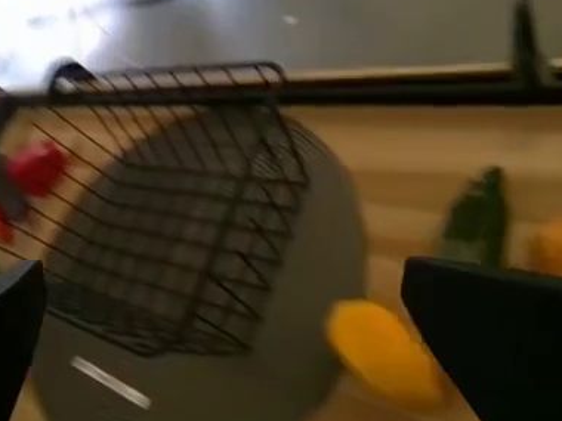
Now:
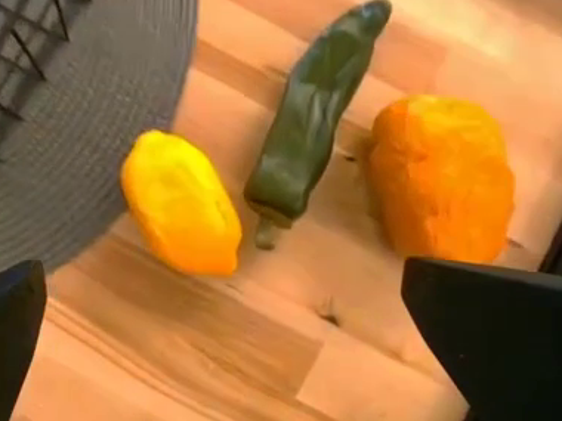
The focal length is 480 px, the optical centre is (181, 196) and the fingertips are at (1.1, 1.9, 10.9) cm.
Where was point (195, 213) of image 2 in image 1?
[385, 349]
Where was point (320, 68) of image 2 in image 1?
[457, 227]
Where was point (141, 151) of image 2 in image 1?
[336, 315]
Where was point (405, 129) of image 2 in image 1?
[543, 247]
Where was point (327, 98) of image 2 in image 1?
[474, 245]
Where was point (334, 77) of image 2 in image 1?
[476, 229]
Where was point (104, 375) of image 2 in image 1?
out of view
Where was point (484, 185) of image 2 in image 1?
out of view
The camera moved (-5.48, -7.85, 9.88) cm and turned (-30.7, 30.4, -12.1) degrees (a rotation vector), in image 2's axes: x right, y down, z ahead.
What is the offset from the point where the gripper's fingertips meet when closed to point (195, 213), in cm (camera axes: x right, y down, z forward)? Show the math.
In image 1: (385, 349)
Lens distortion: small
Without the rotation = (385, 349) rotated by (30.7, -30.4, 12.1) degrees = (107, 89)
Disparity in y = 89 − 213 = -124 px
Pixels from centre = 89 − 196 = -107 px
Depth = (focal length × move down − pixels from centre × move ahead) ÷ disparity = (480 × (-7.85) − (-107) × 9.88) ÷ (-124) = (-3768 − (-1057.16)) ÷ (-124) = -2710.84 ÷ (-124) = 21.9 cm
Right of the camera = (x − centre x) × depth ÷ focal length = (195 − 181) × 21.9 ÷ 480 = 0.6 cm
Down from the camera = (y − centre y) × depth ÷ focal length = (213 − 196) × 21.9 ÷ 480 = 0.8 cm
From the fingertips = (right, down, depth) − fingertips = (0.6, 0.8, 21.9) − (1.1, 1.9, 10.9) = (-0.5, -1.1, 11.0) cm
Between the fingers? no
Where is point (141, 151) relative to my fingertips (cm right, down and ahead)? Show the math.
In image 1: (336, 315)
Lens distortion: small
Without the rotation = (336, 315) rotated by (30.7, -30.4, 12.1) degrees = (71, 49)
Disparity in y = 49 − 151 = -102 px
Pixels from centre = 49 − 196 = -147 px
Depth = (focal length × move down − pixels from centre × move ahead) ÷ disparity = (480 × (-7.85) − (-147) × 9.88) ÷ (-102) = (-3768 − (-1452.36)) ÷ (-102) = -2315.64 ÷ (-102) = 22.7 cm
Right of the camera = (x − centre x) × depth ÷ focal length = (141 − 181) × 22.7 ÷ 480 = -1.9 cm
Down from the camera = (y − centre y) × depth ÷ focal length = (151 − 196) × 22.7 ÷ 480 = -2.1 cm
From the fingertips = (right, down, depth) − fingertips = (-1.9, -2.1, 22.7) − (1.1, 1.9, 10.9) = (-3.0, -4.0, 11.8) cm
Between the fingers? no
